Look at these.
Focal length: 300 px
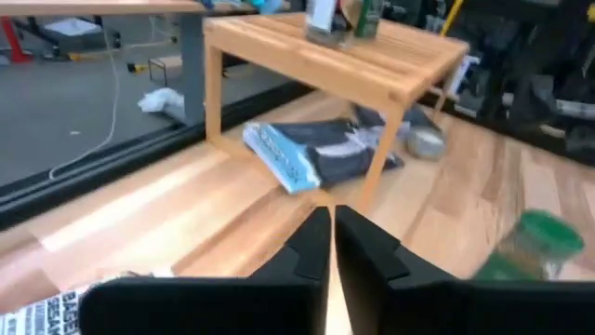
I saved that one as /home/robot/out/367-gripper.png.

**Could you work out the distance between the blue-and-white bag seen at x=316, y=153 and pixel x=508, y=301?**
Approximately 41.8 cm

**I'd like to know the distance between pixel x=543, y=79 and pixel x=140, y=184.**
Approximately 48.8 cm

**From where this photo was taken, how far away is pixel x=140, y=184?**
Approximately 36.4 cm

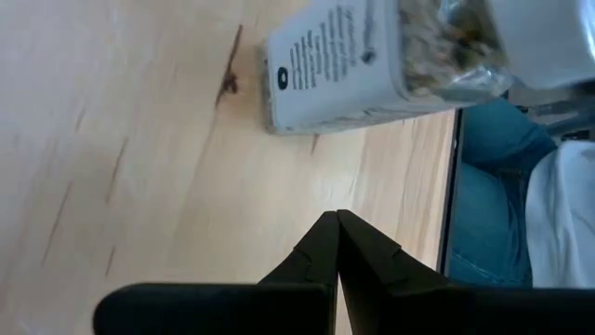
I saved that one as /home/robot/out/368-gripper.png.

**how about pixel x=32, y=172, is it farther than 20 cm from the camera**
No

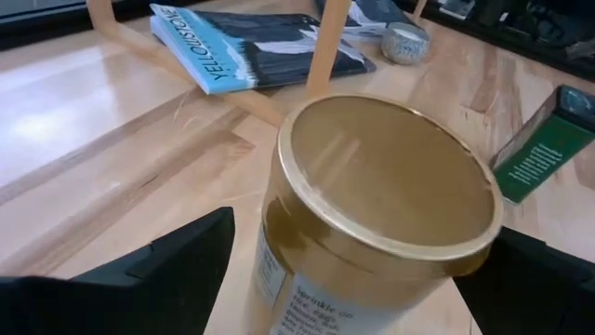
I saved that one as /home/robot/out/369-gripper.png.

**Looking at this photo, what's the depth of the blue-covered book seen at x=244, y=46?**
Approximately 31.6 cm

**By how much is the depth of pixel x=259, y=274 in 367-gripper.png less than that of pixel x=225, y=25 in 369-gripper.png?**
27.5 cm

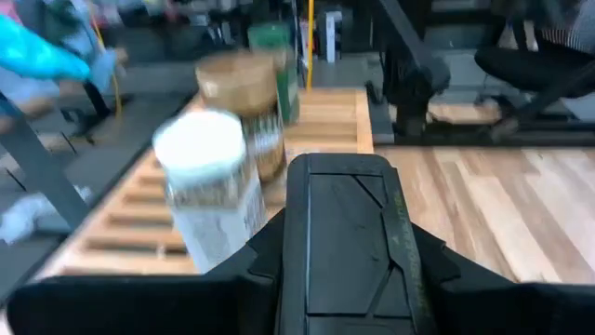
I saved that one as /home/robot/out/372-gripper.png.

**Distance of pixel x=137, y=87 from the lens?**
Approximately 287.2 cm

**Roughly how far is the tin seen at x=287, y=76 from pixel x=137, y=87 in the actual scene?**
Approximately 306.5 cm

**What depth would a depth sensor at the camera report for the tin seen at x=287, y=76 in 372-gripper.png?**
Approximately 32.6 cm

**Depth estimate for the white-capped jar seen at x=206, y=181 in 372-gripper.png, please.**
Approximately 15.0 cm

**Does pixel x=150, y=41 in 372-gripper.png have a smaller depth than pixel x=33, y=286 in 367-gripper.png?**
No

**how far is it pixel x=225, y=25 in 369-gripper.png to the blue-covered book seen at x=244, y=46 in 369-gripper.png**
Approximately 4.4 cm

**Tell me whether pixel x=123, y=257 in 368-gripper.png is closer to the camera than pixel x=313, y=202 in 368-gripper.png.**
Yes

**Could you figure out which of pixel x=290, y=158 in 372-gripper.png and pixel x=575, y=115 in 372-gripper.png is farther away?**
Pixel x=575, y=115 in 372-gripper.png

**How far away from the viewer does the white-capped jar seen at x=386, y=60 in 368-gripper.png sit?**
Approximately 9.1 cm

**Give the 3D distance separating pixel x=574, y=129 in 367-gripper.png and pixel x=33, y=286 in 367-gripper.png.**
Approximately 58.2 cm

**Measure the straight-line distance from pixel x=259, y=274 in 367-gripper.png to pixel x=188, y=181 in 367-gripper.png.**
Approximately 34.9 cm

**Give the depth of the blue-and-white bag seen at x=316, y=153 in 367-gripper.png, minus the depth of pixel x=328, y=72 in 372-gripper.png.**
-233.0 cm

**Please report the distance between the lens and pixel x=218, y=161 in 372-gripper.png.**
Approximately 14.6 cm

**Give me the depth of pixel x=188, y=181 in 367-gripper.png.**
Approximately 38.2 cm

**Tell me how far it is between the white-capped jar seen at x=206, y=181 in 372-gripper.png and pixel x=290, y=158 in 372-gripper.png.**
Approximately 16.4 cm

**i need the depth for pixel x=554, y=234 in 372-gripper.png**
Approximately 41.4 cm

